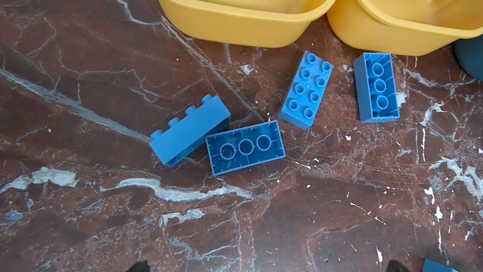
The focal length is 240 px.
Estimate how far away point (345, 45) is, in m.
0.264
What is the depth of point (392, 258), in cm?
24.0
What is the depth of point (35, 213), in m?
0.186
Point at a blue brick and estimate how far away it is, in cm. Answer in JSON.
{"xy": [299, 109], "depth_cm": 22.2}
